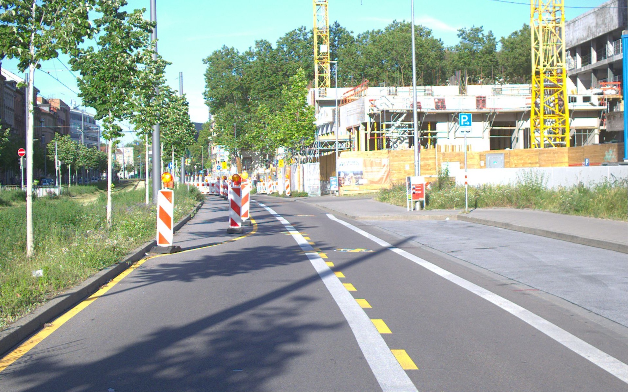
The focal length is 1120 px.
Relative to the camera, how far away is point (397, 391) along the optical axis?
26.2 ft

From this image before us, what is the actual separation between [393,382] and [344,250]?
47.2 ft

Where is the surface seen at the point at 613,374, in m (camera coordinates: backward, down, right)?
(-8.76, 1.42, 2.36)

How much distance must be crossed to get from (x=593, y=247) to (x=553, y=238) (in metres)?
2.83

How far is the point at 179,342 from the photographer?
999 centimetres

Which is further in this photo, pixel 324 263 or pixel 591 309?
pixel 324 263

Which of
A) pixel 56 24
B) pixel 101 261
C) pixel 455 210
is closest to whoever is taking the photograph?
pixel 101 261

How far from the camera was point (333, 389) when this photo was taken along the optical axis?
8028 millimetres

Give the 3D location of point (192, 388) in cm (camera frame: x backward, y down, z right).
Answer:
(-796, 139, -85)

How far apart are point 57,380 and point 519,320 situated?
5.33 m

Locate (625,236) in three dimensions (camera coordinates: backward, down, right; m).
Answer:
(-22.52, 0.89, 6.30)

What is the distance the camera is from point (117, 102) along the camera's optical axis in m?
27.5

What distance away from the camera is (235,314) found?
12063 millimetres

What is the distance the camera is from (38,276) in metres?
14.4

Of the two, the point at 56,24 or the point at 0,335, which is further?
the point at 56,24

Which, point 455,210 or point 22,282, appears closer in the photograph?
point 22,282

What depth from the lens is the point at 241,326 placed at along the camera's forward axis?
1107 cm

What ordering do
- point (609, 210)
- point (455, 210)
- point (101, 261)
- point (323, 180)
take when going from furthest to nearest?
point (323, 180) → point (455, 210) → point (609, 210) → point (101, 261)

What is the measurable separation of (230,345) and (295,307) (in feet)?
9.70

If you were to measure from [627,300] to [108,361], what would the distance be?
272 inches

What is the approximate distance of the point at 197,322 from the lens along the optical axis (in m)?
11.3

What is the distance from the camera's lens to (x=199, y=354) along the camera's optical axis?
949cm

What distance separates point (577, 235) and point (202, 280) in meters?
10.5
